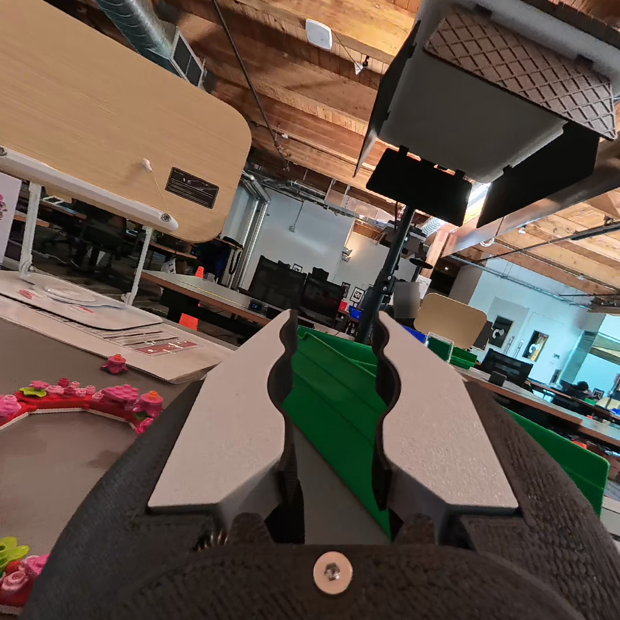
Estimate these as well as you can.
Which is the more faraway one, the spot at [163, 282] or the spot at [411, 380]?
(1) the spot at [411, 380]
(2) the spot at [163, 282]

(2) the spot at [163, 282]

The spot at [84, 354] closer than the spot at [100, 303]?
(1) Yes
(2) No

(1) Yes

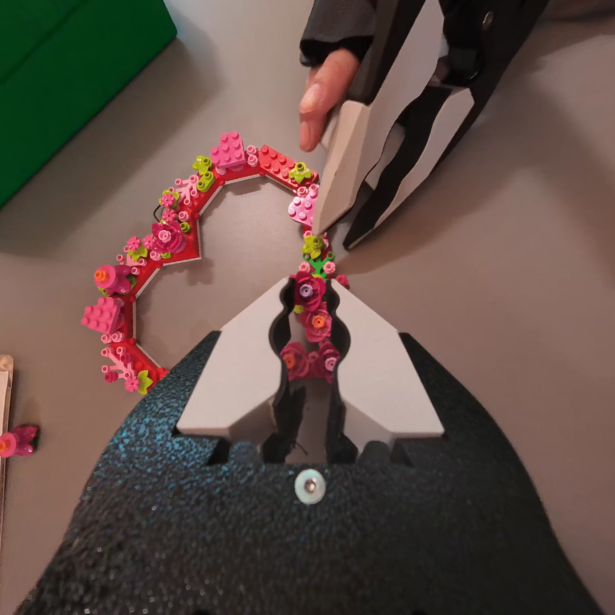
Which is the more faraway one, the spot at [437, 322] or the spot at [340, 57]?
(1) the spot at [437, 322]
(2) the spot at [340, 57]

(1) the spot at [437, 322]

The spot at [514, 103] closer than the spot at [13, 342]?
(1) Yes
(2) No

(1) Yes

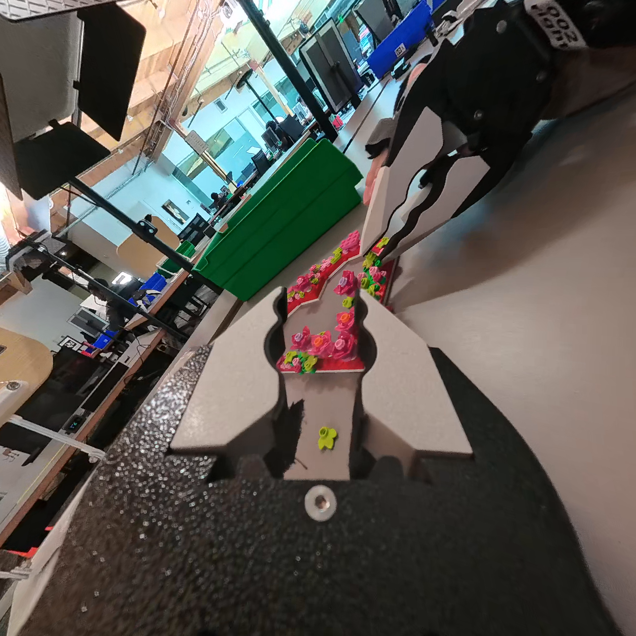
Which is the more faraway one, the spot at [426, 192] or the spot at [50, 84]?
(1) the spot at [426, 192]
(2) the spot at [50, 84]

(2) the spot at [50, 84]

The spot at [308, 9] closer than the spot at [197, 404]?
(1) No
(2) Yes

(1) No

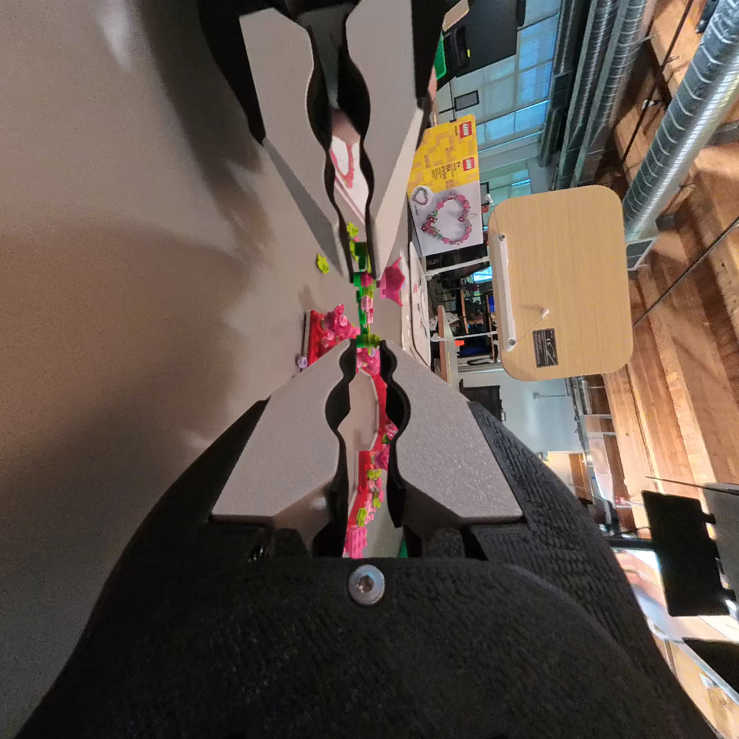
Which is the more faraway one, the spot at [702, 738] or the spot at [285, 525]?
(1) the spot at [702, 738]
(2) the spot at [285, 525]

(2) the spot at [285, 525]

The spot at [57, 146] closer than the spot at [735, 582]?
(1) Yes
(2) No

(1) Yes

